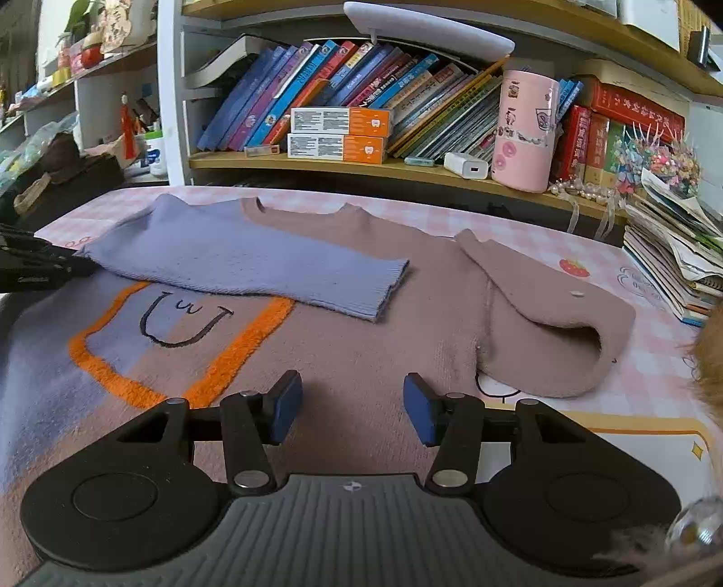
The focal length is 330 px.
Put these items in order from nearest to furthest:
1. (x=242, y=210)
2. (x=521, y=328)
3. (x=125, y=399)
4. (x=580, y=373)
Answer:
(x=125, y=399), (x=580, y=373), (x=521, y=328), (x=242, y=210)

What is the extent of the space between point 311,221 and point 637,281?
38.4 centimetres

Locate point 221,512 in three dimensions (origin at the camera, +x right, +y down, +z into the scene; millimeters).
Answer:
(-22, 36, 46)

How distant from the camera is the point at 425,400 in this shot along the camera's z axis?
0.329ft

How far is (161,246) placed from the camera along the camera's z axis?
11.05 inches

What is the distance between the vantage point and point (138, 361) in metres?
0.168

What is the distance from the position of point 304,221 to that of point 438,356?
218 millimetres

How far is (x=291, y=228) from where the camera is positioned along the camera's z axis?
1.067 feet

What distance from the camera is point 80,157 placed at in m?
0.475

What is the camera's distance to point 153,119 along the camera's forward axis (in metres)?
0.647

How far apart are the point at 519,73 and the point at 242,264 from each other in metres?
0.397

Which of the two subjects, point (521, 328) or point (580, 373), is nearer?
point (580, 373)

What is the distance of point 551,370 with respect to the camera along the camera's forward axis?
0.179 metres

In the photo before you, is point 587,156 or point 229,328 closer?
point 229,328

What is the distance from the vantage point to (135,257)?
26.6cm

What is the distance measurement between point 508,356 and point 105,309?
0.285 m

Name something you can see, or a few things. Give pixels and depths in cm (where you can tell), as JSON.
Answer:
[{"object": "pink canister", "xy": [524, 131], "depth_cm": 34.7}, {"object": "brown sleeve", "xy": [542, 325], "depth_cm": 20.9}, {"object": "bookshelf", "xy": [362, 167], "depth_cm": 44.8}, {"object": "sweater", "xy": [362, 325], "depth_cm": 20.4}, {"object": "pink chequered table", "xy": [655, 289]}]

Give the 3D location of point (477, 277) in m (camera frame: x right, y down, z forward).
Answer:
(0.102, -0.019, 0.257)
